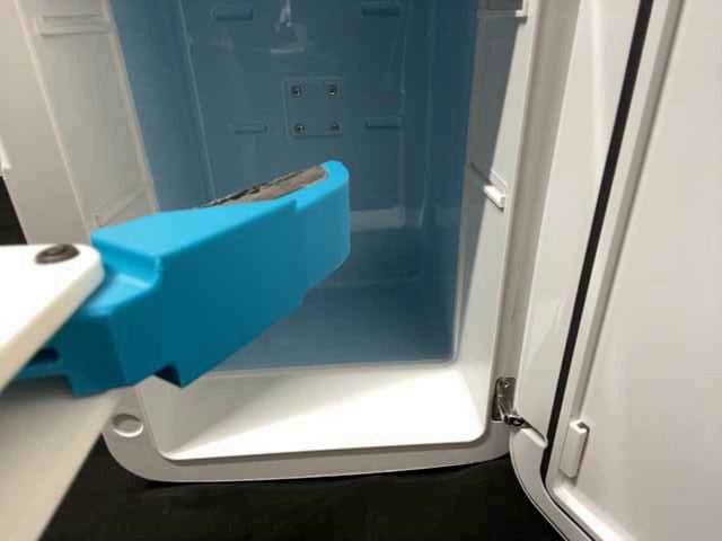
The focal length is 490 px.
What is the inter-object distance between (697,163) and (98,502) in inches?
14.84

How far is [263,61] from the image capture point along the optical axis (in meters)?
0.39

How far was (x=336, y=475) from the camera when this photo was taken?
329 millimetres

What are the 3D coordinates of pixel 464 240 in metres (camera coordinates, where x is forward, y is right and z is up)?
(0.333, 0.073, 0.021)

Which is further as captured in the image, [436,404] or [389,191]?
[389,191]

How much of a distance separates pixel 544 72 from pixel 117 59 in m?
0.23

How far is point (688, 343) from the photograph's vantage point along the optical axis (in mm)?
193

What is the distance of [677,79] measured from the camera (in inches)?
6.90

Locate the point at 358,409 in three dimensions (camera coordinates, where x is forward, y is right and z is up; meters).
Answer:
(0.347, 0.001, -0.098)

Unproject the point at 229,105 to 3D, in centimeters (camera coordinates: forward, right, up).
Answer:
(40.5, -10.4, 13.6)

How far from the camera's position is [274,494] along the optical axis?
1.064ft

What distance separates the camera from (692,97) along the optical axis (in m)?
0.17

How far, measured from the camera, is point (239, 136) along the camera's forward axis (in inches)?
16.44

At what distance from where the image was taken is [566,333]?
0.799 ft

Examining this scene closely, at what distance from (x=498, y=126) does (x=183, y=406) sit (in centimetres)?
27.3

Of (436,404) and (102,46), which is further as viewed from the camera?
(436,404)

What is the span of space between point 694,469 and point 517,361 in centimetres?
10.0

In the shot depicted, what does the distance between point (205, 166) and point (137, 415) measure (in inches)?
8.50

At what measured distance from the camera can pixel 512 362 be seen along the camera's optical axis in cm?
29.0

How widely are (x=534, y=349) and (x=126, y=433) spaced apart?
0.25 meters

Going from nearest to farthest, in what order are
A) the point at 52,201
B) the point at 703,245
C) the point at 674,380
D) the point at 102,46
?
1. the point at 703,245
2. the point at 674,380
3. the point at 52,201
4. the point at 102,46

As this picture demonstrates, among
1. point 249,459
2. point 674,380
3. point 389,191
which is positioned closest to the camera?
point 674,380

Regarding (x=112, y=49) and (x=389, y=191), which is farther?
(x=389, y=191)
